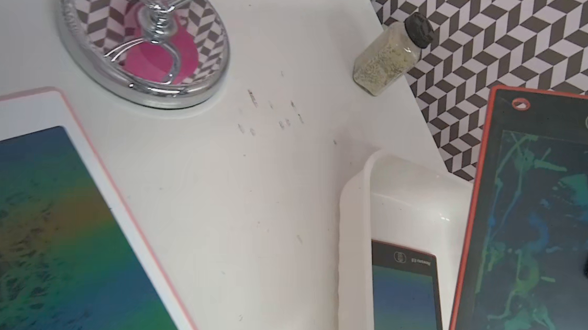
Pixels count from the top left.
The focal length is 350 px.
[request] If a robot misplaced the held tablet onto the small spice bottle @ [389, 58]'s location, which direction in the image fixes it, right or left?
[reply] right
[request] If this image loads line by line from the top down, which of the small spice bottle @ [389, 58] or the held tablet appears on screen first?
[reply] the small spice bottle
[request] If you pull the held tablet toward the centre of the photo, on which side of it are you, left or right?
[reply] left
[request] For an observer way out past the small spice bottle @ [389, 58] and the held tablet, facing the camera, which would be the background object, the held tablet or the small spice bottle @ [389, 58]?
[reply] the held tablet
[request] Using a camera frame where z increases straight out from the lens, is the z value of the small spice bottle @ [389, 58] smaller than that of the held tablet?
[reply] no
